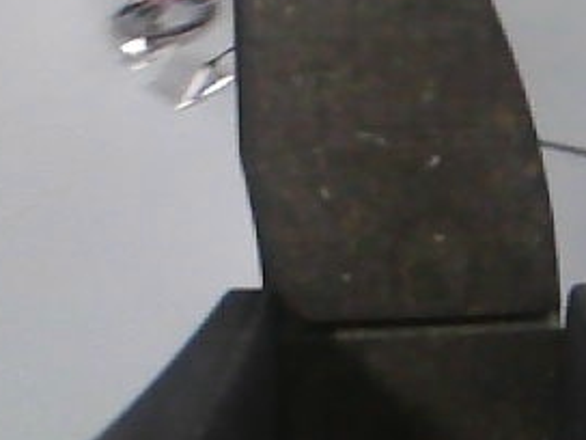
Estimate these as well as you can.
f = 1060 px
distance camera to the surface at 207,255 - 148 cm.
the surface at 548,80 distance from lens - 177 cm.
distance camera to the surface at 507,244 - 9 cm.
